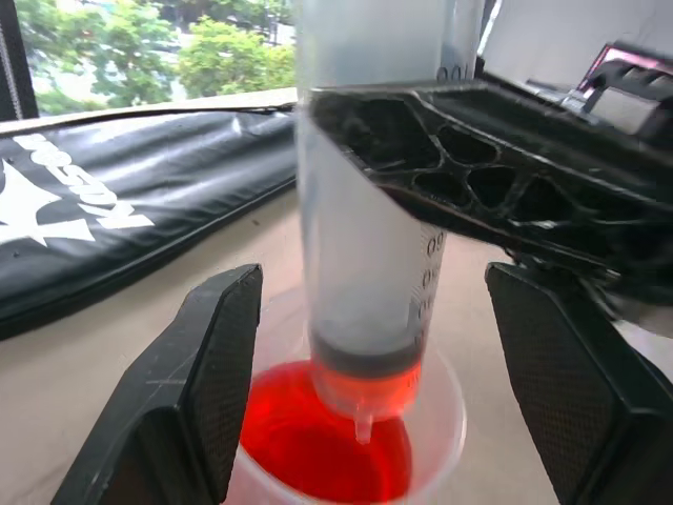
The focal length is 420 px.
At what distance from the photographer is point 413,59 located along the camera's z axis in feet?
0.262

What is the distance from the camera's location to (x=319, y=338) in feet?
0.401

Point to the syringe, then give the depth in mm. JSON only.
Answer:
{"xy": [368, 241], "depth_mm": 98}

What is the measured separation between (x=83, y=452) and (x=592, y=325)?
7.7cm

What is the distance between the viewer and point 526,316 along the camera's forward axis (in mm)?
81

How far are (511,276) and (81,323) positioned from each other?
0.245 metres

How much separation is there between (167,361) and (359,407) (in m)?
0.078

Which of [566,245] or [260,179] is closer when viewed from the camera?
[566,245]

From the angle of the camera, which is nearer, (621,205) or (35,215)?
(621,205)

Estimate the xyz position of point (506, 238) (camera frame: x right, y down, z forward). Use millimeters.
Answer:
(31, -4, 75)

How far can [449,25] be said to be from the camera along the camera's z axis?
79mm

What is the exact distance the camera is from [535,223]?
0.239 feet

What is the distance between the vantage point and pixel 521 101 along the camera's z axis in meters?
0.068

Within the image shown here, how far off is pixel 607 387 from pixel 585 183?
32 mm

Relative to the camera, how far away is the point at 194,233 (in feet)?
0.991

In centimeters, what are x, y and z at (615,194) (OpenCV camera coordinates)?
(4.5, -1.0, 6.7)

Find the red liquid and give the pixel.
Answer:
(314, 441)

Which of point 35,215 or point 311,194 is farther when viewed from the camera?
point 35,215

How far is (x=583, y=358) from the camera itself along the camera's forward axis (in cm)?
6.3
